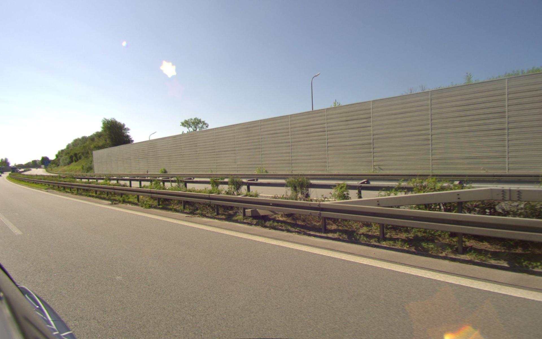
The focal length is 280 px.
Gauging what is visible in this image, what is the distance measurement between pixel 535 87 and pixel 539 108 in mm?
1153

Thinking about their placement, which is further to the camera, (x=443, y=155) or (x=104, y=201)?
(x=443, y=155)

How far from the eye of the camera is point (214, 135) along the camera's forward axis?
35.4 meters

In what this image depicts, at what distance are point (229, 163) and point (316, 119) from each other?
41.9 ft

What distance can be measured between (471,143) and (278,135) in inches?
622

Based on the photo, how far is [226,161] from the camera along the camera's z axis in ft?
112

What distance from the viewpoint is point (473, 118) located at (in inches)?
696

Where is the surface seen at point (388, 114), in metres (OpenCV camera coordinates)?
(9.05, -3.93, 21.04)

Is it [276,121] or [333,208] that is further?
[276,121]

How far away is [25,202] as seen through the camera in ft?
48.7

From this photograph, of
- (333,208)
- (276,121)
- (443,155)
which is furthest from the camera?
(276,121)

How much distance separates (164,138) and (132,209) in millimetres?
34796

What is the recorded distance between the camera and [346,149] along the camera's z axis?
23.4 metres

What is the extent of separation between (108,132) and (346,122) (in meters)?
76.8

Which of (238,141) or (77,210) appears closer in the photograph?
(77,210)

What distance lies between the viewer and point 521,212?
173 inches

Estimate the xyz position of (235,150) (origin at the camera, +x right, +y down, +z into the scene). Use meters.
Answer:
(-3.62, -2.00, 32.74)

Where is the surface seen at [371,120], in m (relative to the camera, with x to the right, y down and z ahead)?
(8.11, -3.64, 21.90)

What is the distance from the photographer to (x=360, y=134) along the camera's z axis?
22.5 m

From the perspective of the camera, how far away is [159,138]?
45.6 meters

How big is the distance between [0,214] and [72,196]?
27.2ft

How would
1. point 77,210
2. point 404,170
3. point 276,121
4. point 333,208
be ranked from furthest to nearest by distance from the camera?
point 276,121 > point 404,170 > point 77,210 > point 333,208

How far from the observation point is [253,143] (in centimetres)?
3067
